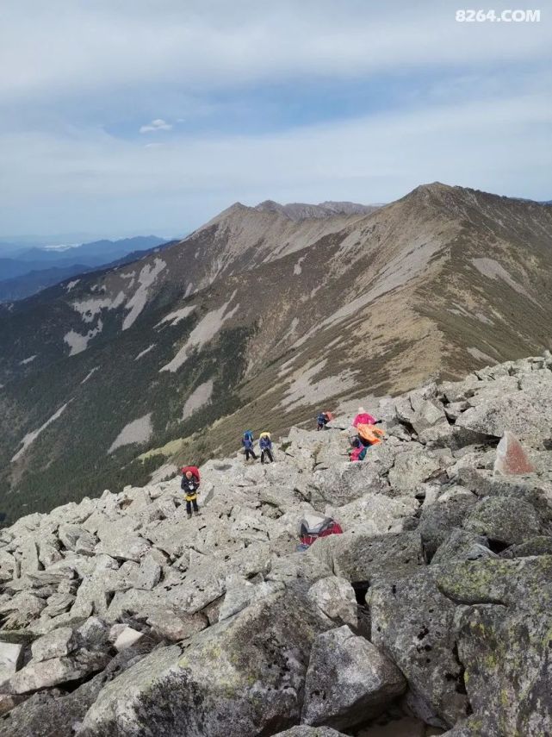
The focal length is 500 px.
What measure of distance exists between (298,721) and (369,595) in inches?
105

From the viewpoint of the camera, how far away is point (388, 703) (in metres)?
9.27

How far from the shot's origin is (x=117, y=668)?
1259 cm

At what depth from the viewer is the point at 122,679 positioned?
1041cm

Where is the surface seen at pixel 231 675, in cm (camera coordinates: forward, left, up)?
(933, 84, -576)

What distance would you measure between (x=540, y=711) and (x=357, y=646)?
3.17m

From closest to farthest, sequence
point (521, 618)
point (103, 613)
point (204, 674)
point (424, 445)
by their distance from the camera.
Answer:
point (521, 618) → point (204, 674) → point (103, 613) → point (424, 445)

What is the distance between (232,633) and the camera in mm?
9789

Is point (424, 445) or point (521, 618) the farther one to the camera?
point (424, 445)

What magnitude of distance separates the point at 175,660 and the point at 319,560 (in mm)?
5051

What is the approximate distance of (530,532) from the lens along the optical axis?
37.6ft

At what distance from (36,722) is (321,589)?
7102mm

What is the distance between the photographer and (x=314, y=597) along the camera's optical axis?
432 inches

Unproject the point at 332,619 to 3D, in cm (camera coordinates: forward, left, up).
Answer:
(1073, -123, -542)

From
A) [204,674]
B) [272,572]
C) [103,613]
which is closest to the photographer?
[204,674]

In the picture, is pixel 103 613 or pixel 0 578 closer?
pixel 103 613

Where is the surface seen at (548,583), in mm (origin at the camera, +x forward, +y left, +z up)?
(8148, -4479, -3532)

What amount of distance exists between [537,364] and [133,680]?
38.7m

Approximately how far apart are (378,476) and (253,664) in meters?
15.0

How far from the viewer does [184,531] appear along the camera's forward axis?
25.2m

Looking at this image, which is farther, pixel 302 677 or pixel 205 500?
pixel 205 500

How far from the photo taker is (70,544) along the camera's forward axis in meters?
30.6

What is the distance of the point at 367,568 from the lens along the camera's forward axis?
1256 centimetres
